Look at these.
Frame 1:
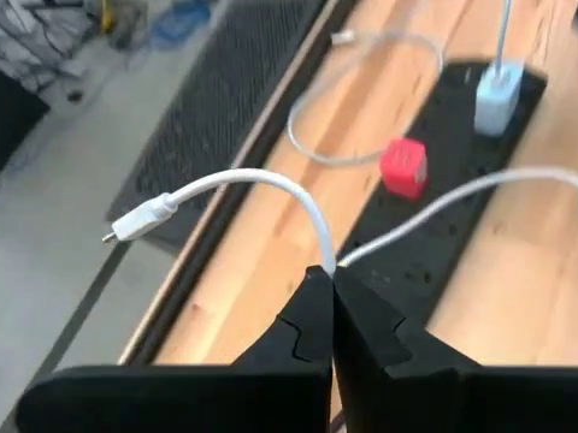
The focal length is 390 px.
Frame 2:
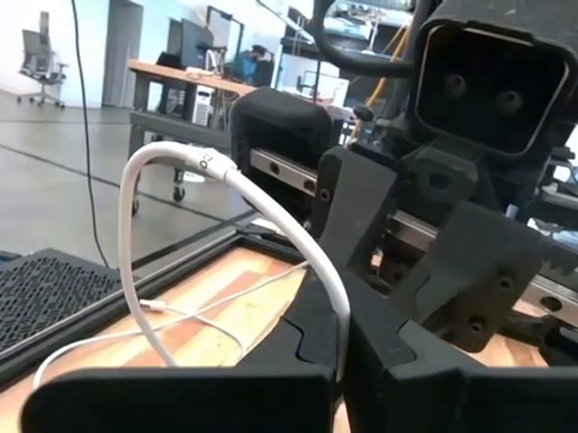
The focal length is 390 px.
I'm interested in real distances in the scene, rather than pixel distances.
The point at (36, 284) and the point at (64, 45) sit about 558.3 centimeters from each other.
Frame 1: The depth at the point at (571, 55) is 38.1 centimeters.
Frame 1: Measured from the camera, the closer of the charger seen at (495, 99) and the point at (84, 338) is the charger seen at (495, 99).
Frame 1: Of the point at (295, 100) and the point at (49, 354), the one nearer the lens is the point at (295, 100).
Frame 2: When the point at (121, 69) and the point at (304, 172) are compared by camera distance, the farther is the point at (121, 69).
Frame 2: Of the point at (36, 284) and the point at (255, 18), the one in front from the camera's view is the point at (36, 284).
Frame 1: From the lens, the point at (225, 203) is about 45.1 centimeters away.
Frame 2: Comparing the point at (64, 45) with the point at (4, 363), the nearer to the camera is the point at (4, 363).
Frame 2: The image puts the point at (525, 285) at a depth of 12.5 centimeters.
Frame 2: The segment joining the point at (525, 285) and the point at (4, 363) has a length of 39.2 centimeters.
